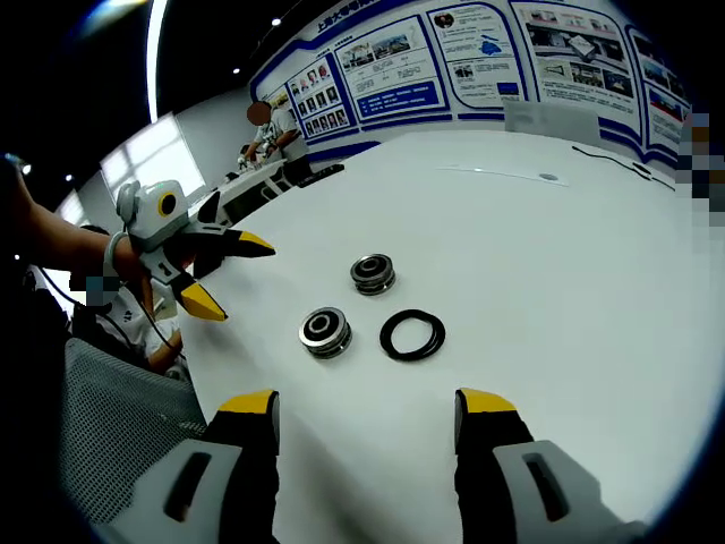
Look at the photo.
In camera coordinates, the wheels at 324,330 have a depth of 17.9cm.
From the lens, the point at 559,340 is about 13.0cm away.
The distance separating the point at 415,99 and the wheels at 324,330 is roughly 254.0cm.
The distance between the camera and the point at 303,379 comes out to 17.2cm.
The camera's distance to the point at 415,99 is greater than its distance to the point at 403,222 by 154.2cm.
Looking through the camera, the point at 241,377 is about 18.5cm away.
The depth at the point at 355,334 is 19.3cm.
